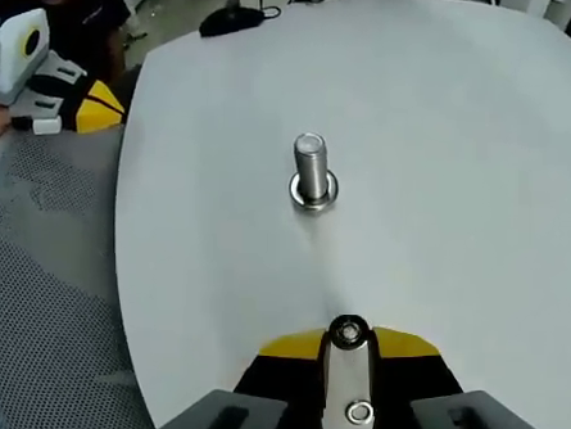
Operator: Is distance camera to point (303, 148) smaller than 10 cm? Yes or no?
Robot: no
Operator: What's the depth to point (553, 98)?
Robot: 23.0 cm
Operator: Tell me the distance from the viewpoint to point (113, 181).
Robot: 26.6 cm
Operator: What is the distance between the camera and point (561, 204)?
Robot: 16.8 cm
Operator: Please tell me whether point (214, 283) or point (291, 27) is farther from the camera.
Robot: point (291, 27)
